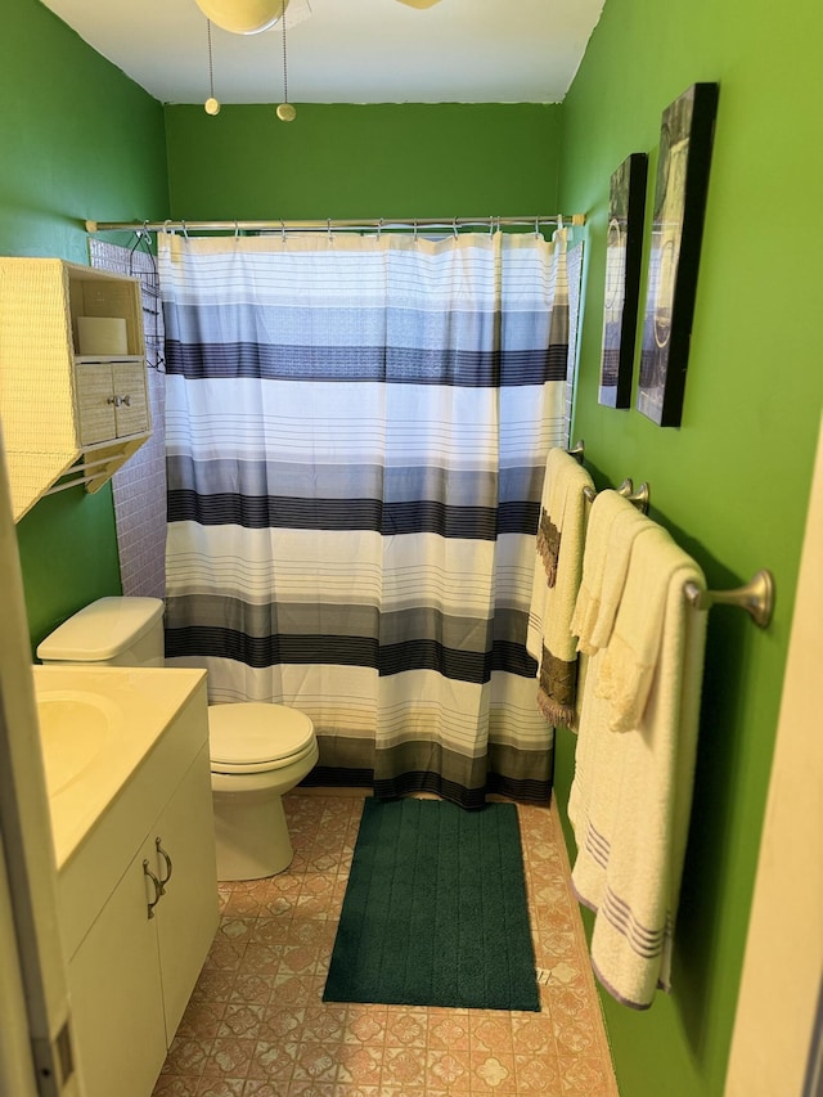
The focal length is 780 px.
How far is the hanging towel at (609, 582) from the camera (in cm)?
136.8
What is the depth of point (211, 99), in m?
2.118
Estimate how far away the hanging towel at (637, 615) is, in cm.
111.1
